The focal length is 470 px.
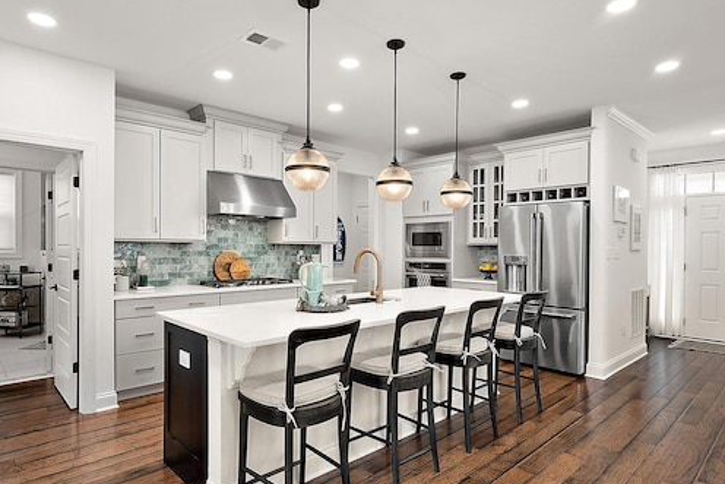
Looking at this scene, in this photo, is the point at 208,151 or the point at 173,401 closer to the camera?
the point at 173,401

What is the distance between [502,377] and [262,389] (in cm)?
317

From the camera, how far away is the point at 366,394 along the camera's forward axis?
3027 mm

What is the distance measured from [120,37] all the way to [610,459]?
4.17 m

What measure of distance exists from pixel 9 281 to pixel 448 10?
6.78 metres

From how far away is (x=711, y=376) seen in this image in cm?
480

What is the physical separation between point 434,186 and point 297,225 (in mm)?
2012

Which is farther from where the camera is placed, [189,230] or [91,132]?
[189,230]

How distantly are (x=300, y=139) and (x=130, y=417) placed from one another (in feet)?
11.6

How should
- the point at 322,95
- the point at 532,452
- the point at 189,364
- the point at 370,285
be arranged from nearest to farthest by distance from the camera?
1. the point at 189,364
2. the point at 532,452
3. the point at 322,95
4. the point at 370,285

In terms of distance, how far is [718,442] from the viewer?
126 inches

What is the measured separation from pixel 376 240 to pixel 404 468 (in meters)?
4.37

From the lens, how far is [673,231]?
6.79 metres

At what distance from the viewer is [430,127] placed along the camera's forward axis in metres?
5.67

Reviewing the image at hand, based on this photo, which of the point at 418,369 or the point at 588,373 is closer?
the point at 418,369

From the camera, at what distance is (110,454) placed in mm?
2870

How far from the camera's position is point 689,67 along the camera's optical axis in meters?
3.79

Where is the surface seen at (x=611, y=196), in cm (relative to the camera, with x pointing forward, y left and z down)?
(492, -255, -46)

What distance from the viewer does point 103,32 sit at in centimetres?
311

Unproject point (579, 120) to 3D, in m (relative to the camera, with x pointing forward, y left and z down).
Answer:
(5.35, -2.41, -1.34)

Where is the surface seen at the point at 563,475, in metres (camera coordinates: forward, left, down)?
(2.70, -1.14, 1.34)

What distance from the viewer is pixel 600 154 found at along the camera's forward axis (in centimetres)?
482

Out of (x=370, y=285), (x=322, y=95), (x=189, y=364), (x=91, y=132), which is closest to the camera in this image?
(x=189, y=364)
